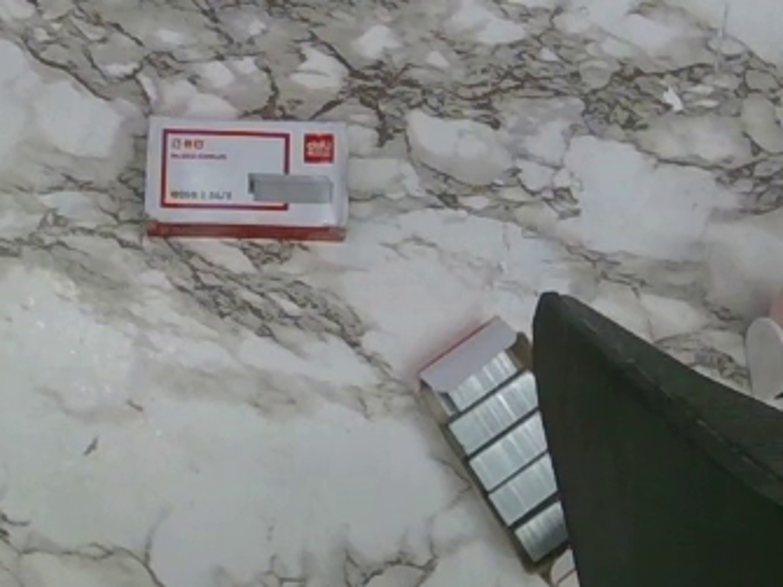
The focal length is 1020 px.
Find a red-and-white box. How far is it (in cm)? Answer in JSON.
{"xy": [241, 176], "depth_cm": 33.9}
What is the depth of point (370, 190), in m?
0.359
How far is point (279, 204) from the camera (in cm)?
33.8
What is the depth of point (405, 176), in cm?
36.0
